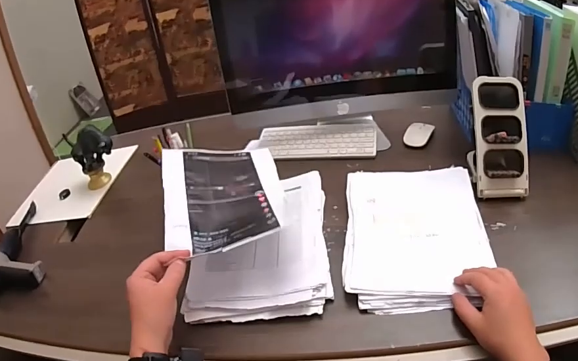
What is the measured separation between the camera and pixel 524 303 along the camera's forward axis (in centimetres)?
45.3

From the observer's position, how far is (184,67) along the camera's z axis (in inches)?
106.86

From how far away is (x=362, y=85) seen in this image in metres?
1.368

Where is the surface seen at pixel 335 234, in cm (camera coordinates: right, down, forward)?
(8.1, 9.4, 69.3)

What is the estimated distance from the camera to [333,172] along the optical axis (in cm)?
83.8

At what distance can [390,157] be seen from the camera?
0.858m

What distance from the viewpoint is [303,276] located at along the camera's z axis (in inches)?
23.23

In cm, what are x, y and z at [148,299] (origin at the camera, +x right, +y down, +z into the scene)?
(-18.0, 14.8, 47.9)

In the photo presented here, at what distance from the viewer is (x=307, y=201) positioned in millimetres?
739

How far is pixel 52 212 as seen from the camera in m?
0.918

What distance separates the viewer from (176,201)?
623mm

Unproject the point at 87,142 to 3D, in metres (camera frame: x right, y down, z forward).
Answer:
(-0.495, -0.101, 0.910)
